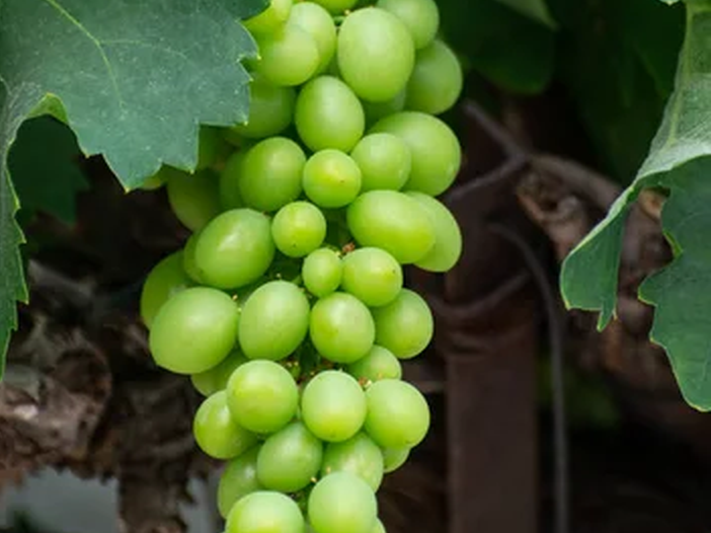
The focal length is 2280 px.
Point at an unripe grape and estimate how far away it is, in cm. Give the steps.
Position in the image: (375, 53)
Endpoints: (365, 9), (383, 100)
Span in the image = sqrt((383 - 365)^2 + (100 - 9)^2) = 93 px
Real span ≈ 2.1 cm
Depth = focal length * real span / span in the image = 2280 * 2.1 / 93 = 51.5 cm
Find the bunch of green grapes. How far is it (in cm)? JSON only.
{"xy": [312, 282], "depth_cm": 50.1}
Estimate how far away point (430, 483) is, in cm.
67.9
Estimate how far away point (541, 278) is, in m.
0.679
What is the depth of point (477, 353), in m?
0.676
